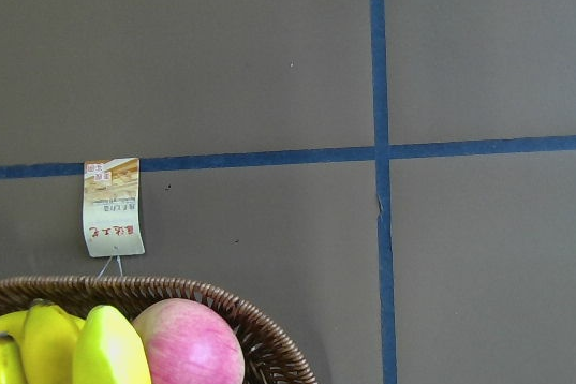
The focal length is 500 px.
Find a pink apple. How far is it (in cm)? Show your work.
Position in the image: (194, 354)
Endpoints: (151, 373), (240, 348)
Size in the image = √((240 - 151)² + (373 - 348)²) = 92 px
Actual size ≈ 5.6 cm
Distance from the camera = focal length · actual size / size in the image = 500 · 5.6 / 92 = 30.4 cm
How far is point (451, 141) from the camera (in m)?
0.353
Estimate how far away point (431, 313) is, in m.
0.362
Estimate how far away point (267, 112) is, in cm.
36.1
